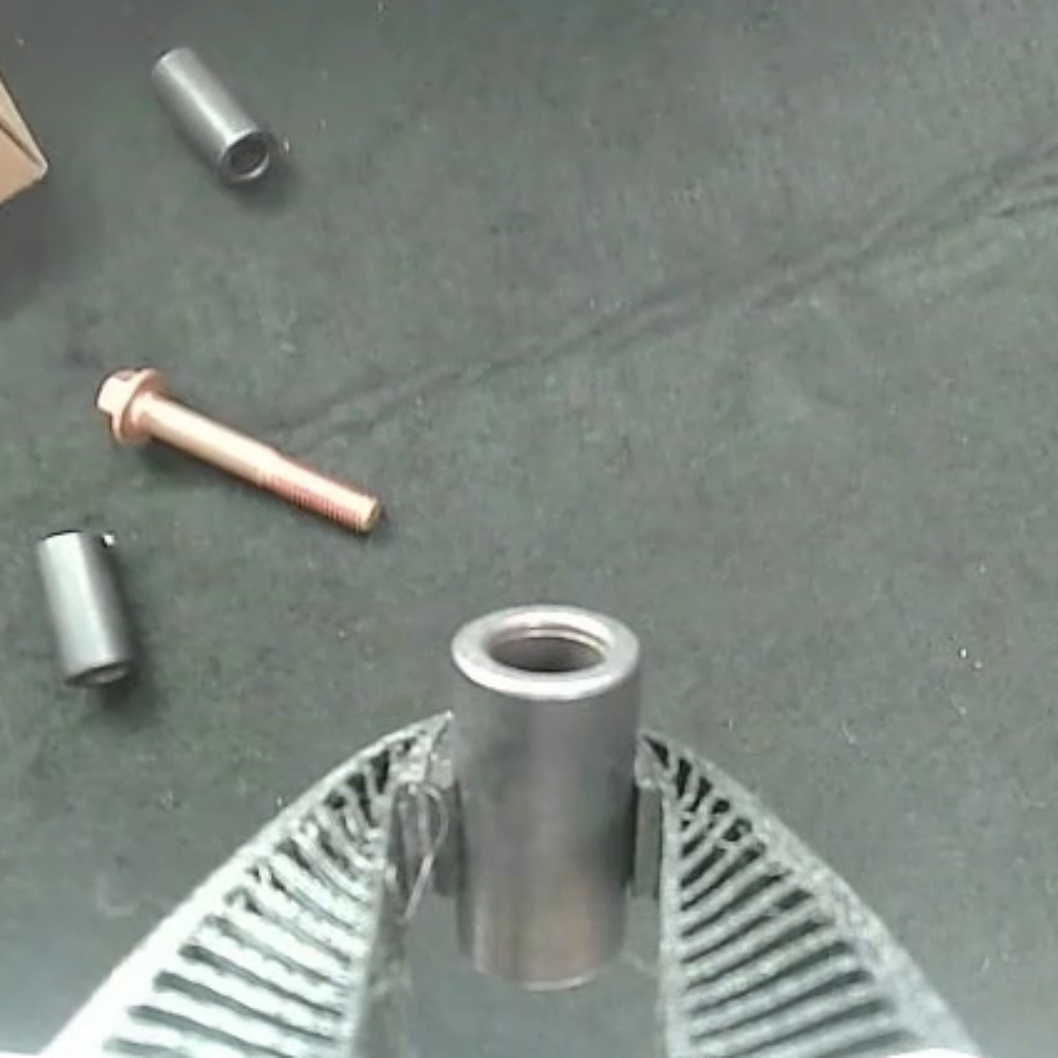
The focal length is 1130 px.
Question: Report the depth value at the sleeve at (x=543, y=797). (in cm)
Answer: 11.6 cm.

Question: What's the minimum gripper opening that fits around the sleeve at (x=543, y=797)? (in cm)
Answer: 1.9 cm.

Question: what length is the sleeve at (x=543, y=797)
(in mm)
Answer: 42 mm.

